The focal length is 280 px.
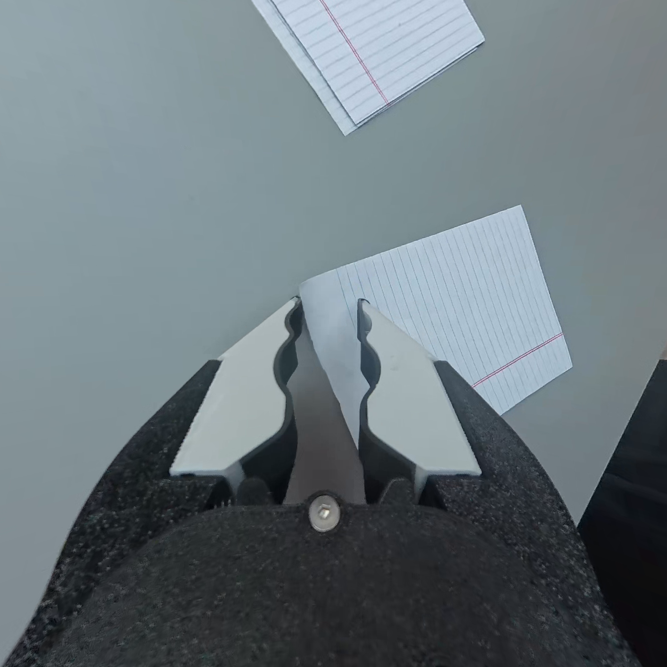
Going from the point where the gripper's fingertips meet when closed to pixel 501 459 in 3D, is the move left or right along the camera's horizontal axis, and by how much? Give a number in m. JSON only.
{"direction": "right", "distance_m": 0.039}

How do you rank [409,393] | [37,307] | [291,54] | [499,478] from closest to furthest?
[499,478] → [409,393] → [37,307] → [291,54]

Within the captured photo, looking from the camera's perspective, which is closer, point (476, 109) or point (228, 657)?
point (228, 657)

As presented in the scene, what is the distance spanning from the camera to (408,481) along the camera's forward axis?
0.199 feet

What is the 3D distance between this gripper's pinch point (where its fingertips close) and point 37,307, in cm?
13.1

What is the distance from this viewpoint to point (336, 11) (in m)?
0.165

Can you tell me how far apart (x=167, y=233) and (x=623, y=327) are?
0.338 meters

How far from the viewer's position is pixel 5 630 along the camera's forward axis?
113 millimetres

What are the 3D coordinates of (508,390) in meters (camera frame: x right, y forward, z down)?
(0.122, 0.195, 0.040)

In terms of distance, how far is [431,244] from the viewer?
181 millimetres

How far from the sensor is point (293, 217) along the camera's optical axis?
155mm

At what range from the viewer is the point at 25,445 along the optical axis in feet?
0.386

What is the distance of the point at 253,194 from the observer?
14.9cm

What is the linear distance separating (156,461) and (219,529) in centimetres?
2.6

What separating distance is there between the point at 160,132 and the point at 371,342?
0.145 metres

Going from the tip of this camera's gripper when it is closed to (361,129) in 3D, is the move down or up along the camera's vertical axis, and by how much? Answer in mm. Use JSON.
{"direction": "up", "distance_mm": 108}

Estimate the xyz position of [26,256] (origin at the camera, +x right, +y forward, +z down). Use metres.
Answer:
(-0.131, 0.120, -0.033)

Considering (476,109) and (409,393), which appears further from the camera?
(476,109)

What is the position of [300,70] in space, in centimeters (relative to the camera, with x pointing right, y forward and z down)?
(-1.9, 15.8, -14.9)

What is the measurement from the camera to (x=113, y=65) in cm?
13.1

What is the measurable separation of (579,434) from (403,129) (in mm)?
254

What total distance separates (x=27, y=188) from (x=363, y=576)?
0.186m

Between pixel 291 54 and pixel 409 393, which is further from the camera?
pixel 291 54

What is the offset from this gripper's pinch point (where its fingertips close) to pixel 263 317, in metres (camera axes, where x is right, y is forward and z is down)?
(-0.037, -0.004, 0.006)

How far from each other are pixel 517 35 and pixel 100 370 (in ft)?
1.142

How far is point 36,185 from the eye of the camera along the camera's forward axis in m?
0.122

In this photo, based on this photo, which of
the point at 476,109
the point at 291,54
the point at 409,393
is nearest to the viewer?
the point at 409,393
